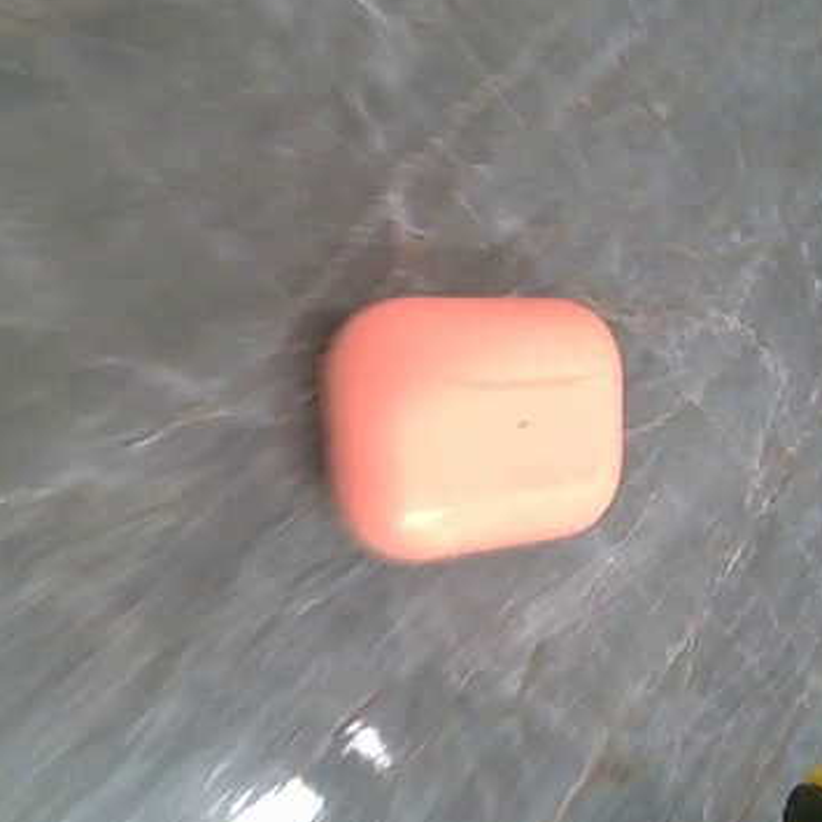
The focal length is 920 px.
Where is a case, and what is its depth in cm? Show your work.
Pixel: (473, 424)
Edges: (472, 299), (472, 553)
Size in the image = 553 - 299 = 254 px
Actual size ≈ 4.3 cm
Distance from the camera = focal length * actual size / size in the image = 920 * 4.3 / 254 = 15.6 cm
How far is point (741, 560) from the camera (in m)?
0.220
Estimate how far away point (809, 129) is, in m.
0.226
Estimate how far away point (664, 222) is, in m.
0.202
